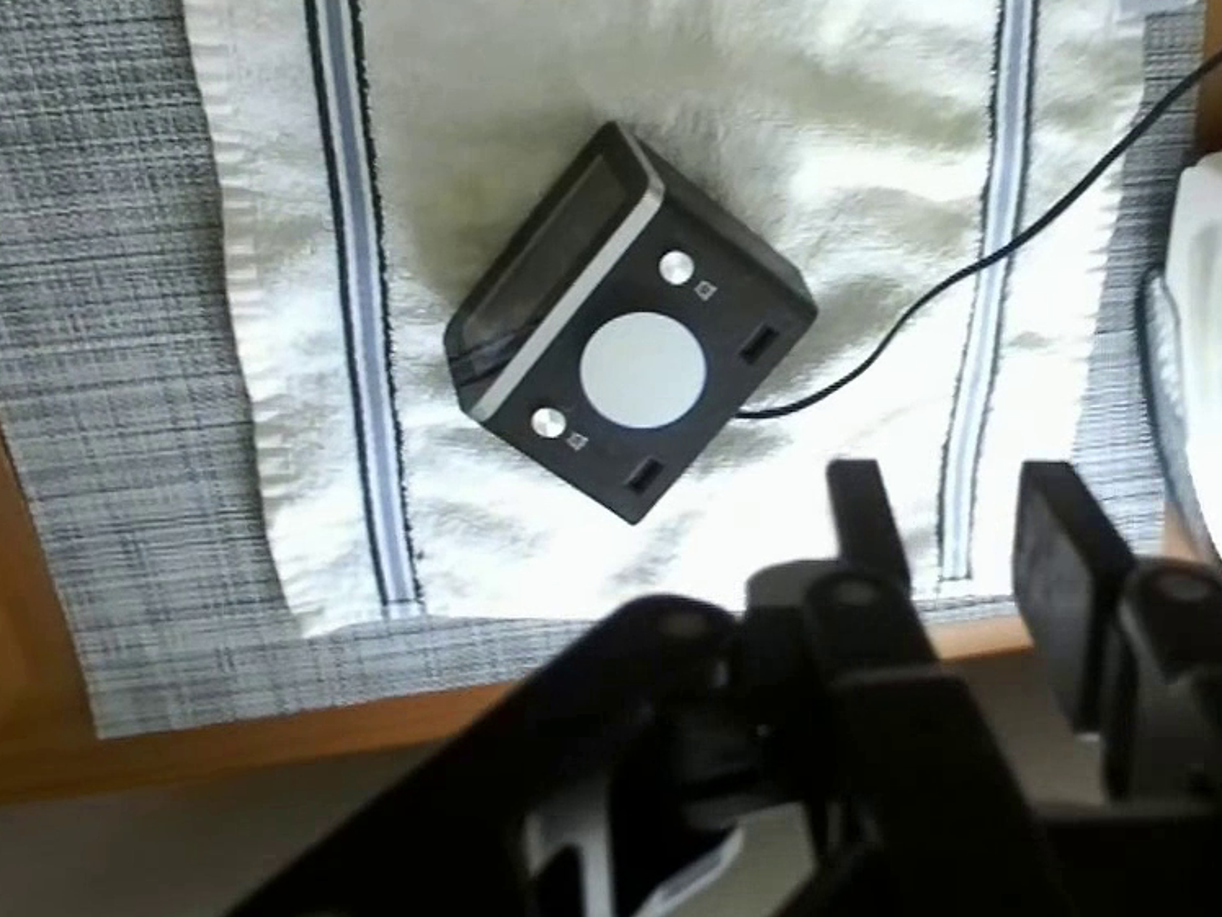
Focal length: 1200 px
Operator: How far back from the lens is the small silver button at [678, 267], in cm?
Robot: 37.3
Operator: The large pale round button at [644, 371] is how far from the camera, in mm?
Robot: 387
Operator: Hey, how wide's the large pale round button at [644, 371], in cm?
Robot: 4.1
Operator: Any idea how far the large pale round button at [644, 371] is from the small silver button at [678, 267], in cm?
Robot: 3.7
